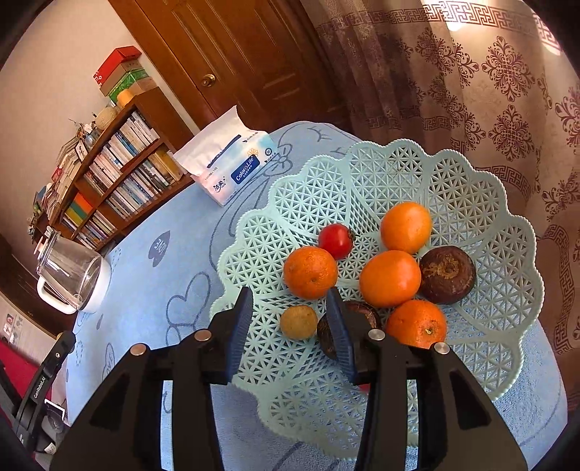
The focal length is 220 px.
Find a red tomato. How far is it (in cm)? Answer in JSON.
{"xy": [335, 237], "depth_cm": 16.7}
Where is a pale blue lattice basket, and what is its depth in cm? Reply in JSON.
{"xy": [307, 401], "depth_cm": 10.0}
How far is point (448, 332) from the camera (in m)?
0.11
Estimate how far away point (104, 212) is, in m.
1.18
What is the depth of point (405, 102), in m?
0.59
